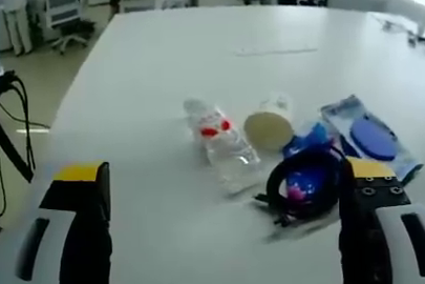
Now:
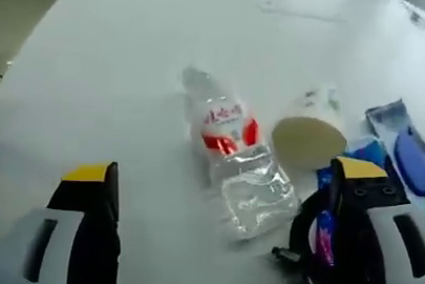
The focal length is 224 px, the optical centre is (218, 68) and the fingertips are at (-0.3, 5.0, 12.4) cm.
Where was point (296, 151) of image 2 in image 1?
[262, 137]
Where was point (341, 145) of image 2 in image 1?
[289, 128]
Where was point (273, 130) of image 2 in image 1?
[244, 125]
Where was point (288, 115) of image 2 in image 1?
[249, 114]
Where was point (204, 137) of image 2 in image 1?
[200, 131]
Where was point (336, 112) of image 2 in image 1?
[283, 108]
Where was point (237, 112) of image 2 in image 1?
[218, 115]
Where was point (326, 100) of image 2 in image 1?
[275, 102]
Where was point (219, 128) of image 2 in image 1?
[208, 124]
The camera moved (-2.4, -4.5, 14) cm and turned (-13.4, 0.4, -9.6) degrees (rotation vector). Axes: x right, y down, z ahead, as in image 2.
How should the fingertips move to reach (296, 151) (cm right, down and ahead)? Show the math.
Match in image 1: (262, 137)
Lens distortion: noticeable, but triangulation still works here
Corrected for the turn = (262, 137) rotated by (13.4, -0.4, 9.6) degrees = (251, 89)
Parallax in y = 89 - 151 = -62 px
Pixels from centre = 89 - 68 = 21 px
Depth = (focal length * move down - pixels from centre * move ahead) / parallax = (224 * (-4.5) - 21 * 14) / (-62) = (-1008 - 294) / (-62) = -1302 / (-62) = 21.0 cm
Right of the camera: about 8.0 cm
Down from the camera: about 8.6 cm
Offset = (right, down, depth) - fingertips = (8.0, 8.6, 21.0) - (-0.3, 5.0, 12.4) = (8.3, 3.6, 8.6) cm
Between the fingers? no
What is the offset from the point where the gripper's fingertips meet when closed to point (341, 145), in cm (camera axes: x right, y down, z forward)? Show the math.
Match in image 1: (289, 128)
Lens distortion: too large to triangulate
Depth: about 17.2 cm
Right of the camera: about 11.1 cm
Down from the camera: about 7.0 cm
Offset = (right, down, depth) - fingertips = (11.1, 7.0, 17.2) - (-0.3, 5.0, 12.4) = (11.4, 2.0, 4.8) cm
Between the fingers? no
